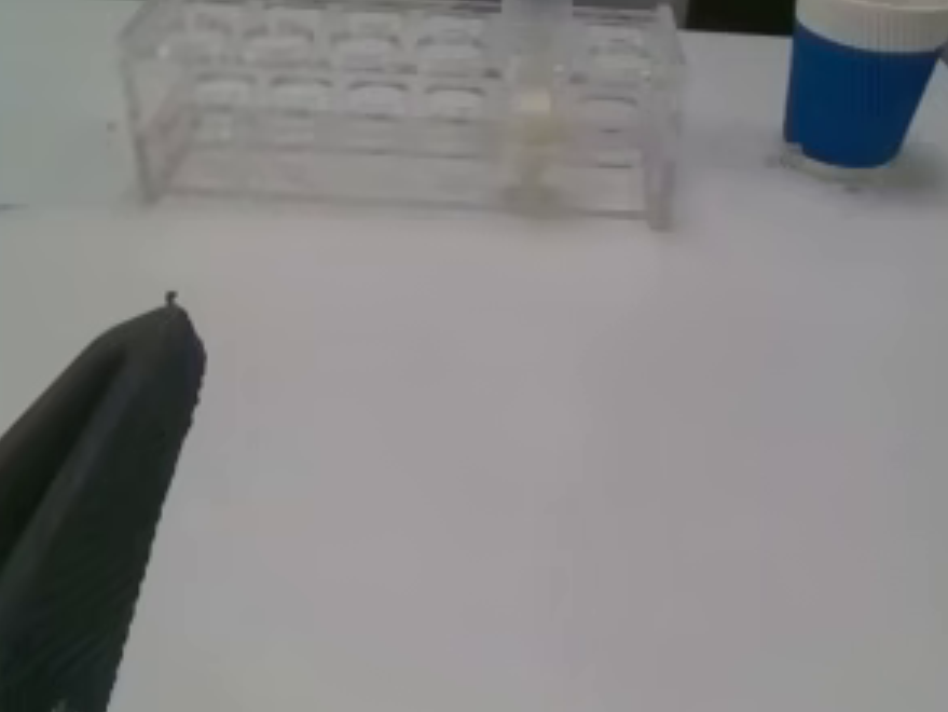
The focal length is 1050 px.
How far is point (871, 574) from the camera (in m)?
0.327
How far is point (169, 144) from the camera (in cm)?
47.2
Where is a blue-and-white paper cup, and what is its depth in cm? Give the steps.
Location: (878, 1)
Edge pixels: (793, 56), (932, 67)
Size in the image = √((932 − 793)² + (67 − 56)²) = 139 px
True size ≈ 6.3 cm
Distance = focal length × true size ÷ size in the image = 1050 × 6.3 ÷ 139 = 47.6 cm
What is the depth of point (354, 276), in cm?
43.4
